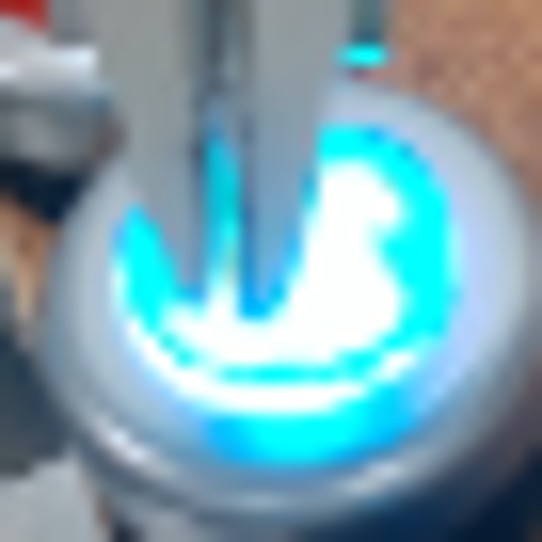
### camera to the point at (342,215) distance pls
Answer in a sentence.
The range from the camera to the point at (342,215) is 206 mm.

### If I'm looking through this camera, how far away is the point at (470,151)? Answer in a sentence.
The camera sees the point at (470,151) at a depth of 217 mm.

### Is the point at (390,502) or is the point at (55,231) the farther one from the camera? Answer in a sentence.
Of the point at (390,502) and the point at (55,231), the one farther from the camera is the point at (55,231).

### Would you say the point at (422,135) lies more than 440 mm from where the camera is?
no

### Does the point at (183,374) sit beyond the 300 mm mark from the camera?
no

